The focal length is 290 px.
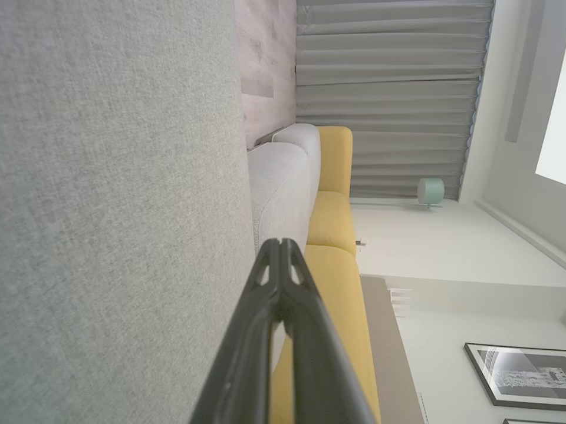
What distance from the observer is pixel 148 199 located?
167mm

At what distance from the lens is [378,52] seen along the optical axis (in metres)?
3.23

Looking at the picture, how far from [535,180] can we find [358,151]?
1757mm

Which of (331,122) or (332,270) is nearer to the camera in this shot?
(332,270)

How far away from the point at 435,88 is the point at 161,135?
380.7 centimetres

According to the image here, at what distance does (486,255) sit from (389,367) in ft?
4.87

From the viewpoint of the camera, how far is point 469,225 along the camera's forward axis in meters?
2.79

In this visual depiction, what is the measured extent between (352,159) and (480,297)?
2.19 meters

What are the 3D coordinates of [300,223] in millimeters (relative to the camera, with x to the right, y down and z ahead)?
(71, 45, 1092)

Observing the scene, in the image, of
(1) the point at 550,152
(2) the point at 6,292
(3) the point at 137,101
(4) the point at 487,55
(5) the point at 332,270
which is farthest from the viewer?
(4) the point at 487,55

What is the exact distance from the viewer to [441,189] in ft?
10.31

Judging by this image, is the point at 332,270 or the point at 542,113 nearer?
the point at 332,270

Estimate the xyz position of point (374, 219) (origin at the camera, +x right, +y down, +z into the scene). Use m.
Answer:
(0.960, 0.087, 3.002)

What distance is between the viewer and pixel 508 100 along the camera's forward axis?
306.3 cm

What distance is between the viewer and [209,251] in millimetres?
244

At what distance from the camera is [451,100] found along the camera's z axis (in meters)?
3.27

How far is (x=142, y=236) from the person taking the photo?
0.16 m

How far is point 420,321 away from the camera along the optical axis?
1893 millimetres

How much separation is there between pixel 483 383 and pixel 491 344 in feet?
1.13

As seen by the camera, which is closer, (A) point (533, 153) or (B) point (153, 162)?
(B) point (153, 162)

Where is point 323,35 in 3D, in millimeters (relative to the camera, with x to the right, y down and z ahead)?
(454, -1975, 3260)

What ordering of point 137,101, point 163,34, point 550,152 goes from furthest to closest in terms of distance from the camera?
1. point 550,152
2. point 163,34
3. point 137,101

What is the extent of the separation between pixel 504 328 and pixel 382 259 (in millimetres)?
867
